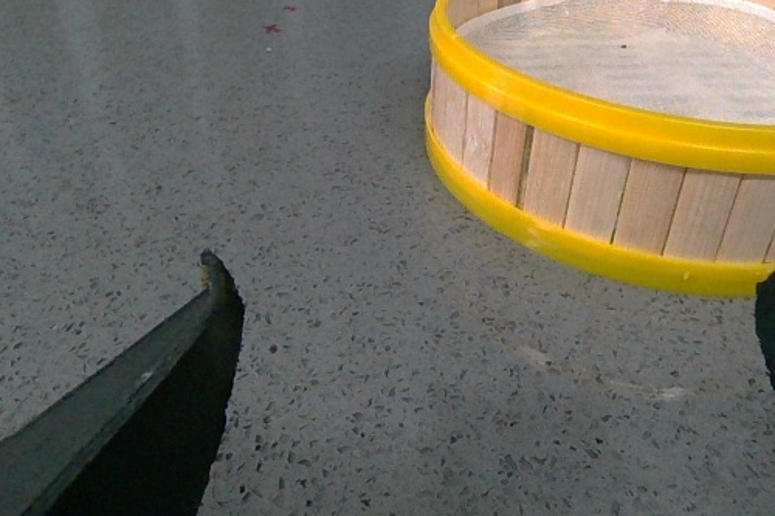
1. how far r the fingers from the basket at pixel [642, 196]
Approximately 122 mm
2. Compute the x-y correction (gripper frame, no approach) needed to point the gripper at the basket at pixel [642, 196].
Right 60 mm / down 41 mm
